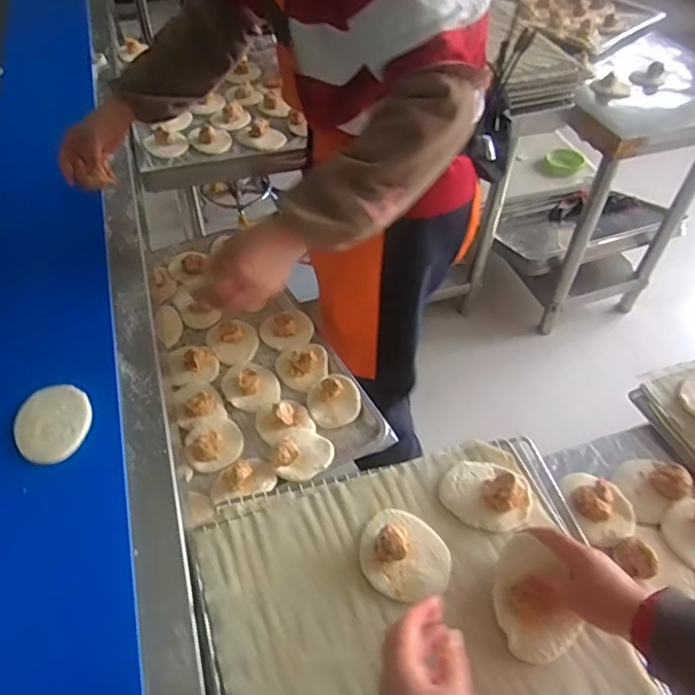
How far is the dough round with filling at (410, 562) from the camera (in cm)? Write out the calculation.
Edge pixels: (405, 511), (405, 604)
True size ≈ 9.8 cm
Size in the image = 604 − 511 = 93 px
Focal length ≈ 580 px
Depth = focal length × true size / size in the image = 580 × 9.8 / 93 = 61.1 cm
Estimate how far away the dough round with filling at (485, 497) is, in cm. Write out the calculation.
Edge pixels: (438, 497), (532, 497)
True size ≈ 10.9 cm
Size in the image = 532 − 438 = 94 px
Depth = focal length × true size / size in the image = 580 × 10.9 / 94 = 67.3 cm
